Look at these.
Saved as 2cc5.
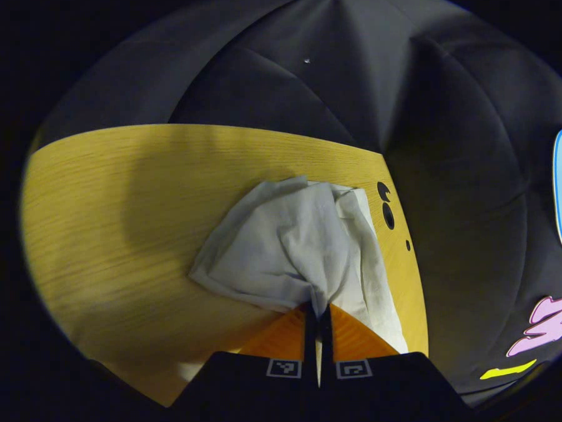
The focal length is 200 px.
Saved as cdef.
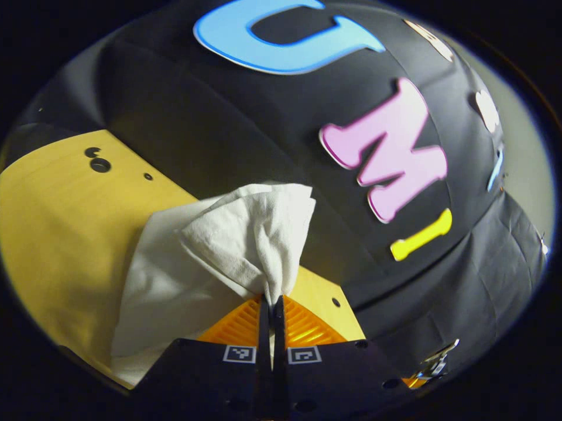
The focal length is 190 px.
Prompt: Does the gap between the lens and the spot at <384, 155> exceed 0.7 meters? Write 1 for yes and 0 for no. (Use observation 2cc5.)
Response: 0

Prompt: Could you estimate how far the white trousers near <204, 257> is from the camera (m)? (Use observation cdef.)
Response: 0.117 meters

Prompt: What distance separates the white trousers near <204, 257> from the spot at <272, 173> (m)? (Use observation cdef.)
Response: 0.297 meters

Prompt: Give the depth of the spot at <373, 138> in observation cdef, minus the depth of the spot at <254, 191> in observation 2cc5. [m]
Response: 0.195 meters

